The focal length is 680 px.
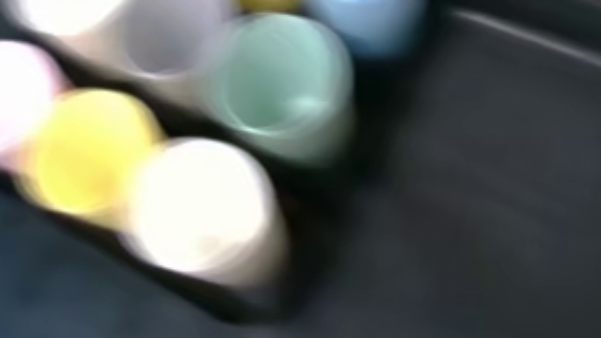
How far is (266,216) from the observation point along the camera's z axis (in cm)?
36.3

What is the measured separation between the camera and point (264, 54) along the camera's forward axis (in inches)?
15.88

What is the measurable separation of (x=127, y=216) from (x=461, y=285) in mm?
201

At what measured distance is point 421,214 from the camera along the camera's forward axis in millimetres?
430

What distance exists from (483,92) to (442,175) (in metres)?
0.06

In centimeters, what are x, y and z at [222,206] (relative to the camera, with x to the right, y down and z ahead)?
(-4.1, 2.1, 36.9)

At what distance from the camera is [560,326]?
0.39 meters

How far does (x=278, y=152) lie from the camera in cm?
39.6

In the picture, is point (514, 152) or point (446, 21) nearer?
point (514, 152)

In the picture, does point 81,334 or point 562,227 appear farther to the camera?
point 81,334

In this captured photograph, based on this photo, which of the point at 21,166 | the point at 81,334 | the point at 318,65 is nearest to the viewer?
the point at 318,65

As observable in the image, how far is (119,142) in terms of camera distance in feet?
1.30

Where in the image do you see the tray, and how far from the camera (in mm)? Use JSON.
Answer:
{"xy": [249, 301], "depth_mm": 416}

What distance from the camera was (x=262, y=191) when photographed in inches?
14.32

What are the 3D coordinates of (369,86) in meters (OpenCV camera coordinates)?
(0.048, -0.055, 0.469)

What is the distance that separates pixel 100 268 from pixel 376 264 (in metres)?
0.19

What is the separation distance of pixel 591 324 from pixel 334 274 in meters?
0.16

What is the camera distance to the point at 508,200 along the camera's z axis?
0.42 meters
